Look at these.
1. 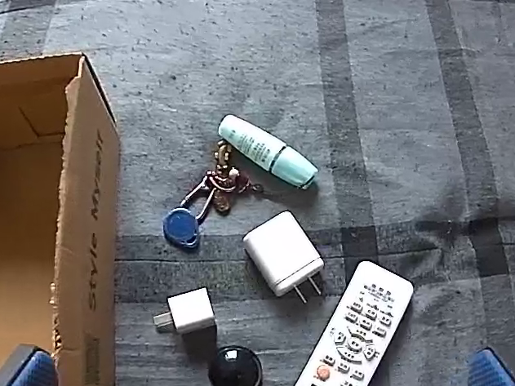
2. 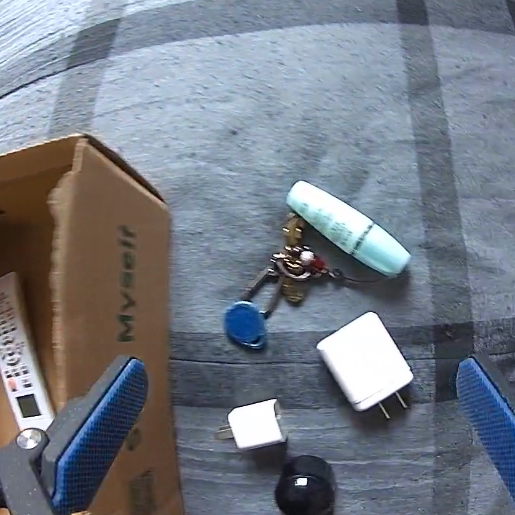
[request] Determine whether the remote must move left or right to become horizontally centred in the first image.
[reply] left
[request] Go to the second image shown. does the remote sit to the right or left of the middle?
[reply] left
